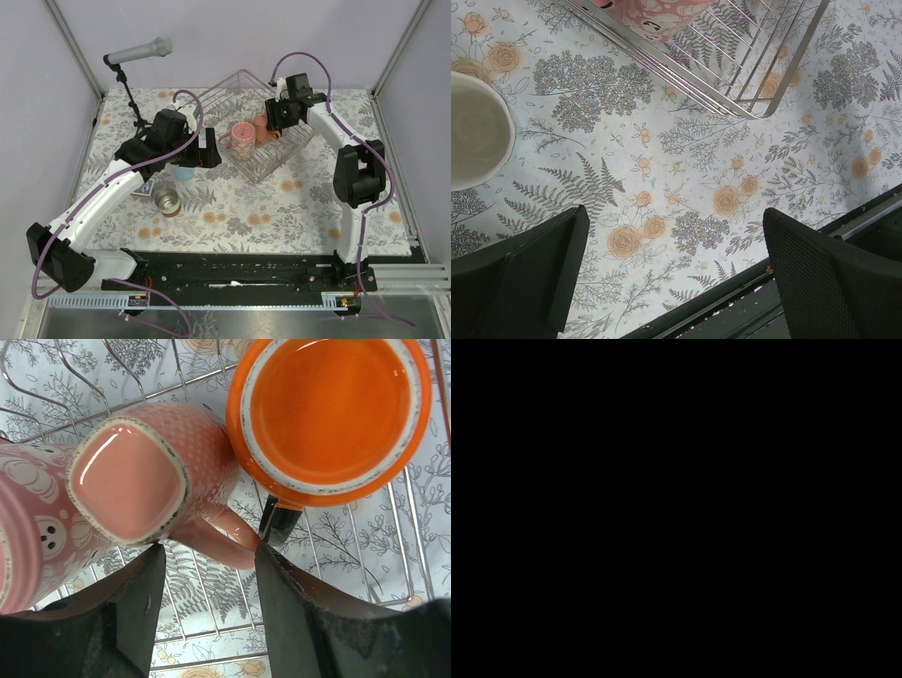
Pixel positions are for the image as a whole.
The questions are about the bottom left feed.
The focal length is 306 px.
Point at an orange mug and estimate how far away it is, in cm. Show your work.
Pixel: (329, 409)
Endpoints: (228, 429), (425, 429)
Apparent size = 425 - 228 = 197 px
Actual size ≈ 7.9 cm
Distance from the camera = focal length * actual size / apparent size = 306 * 7.9 / 197 = 12.3 cm
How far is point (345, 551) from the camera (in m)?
0.24
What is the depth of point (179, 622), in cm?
28.2
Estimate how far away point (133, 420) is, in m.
0.12
